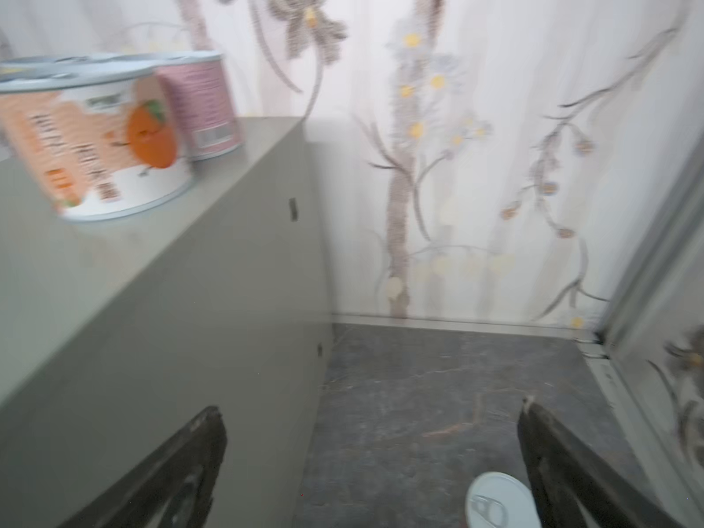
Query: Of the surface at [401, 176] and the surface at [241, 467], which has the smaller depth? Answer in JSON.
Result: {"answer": "surface at [241, 467]"}
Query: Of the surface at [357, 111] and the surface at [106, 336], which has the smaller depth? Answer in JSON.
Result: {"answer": "surface at [106, 336]"}
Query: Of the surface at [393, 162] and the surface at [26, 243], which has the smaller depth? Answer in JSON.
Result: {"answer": "surface at [26, 243]"}
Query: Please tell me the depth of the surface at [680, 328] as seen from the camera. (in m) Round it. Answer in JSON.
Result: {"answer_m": 0.40}
